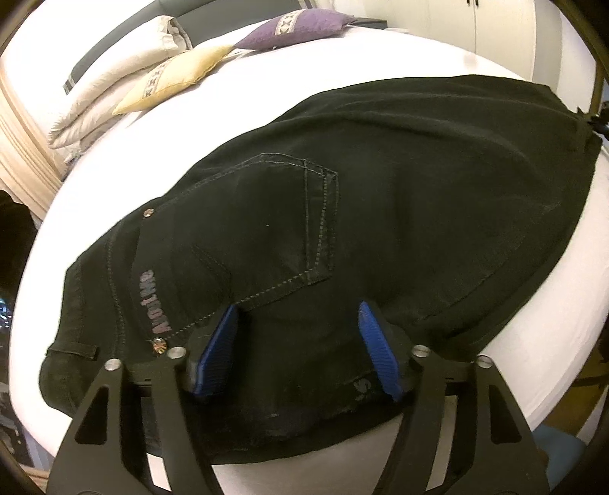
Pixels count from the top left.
**Question:** In this picture, how far from the camera is the spot at pixel (x=259, y=291) (millimeters)? Answer in JSON.
**Answer:** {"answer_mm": 132}

**Question:** Give me the depth of the yellow cushion seen at (x=175, y=76). In millimeters, please. Answer in JSON.
**Answer:** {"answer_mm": 583}

**Question:** I want to know how far the black pants seen at (x=380, y=198) is from the camera. In millimeters, please. Answer in JSON.
**Answer:** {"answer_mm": 147}

**Question:** Straight-line distance, the yellow cushion seen at (x=175, y=76) to the black pants seen at (x=380, y=198) (millimeters)? Answer in JSON.
**Answer:** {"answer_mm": 892}

**Question:** Please determine whether the spot at pixel (x=356, y=445) is closer to the camera than the spot at pixel (x=408, y=198). Answer in JSON.
**Answer:** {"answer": true}

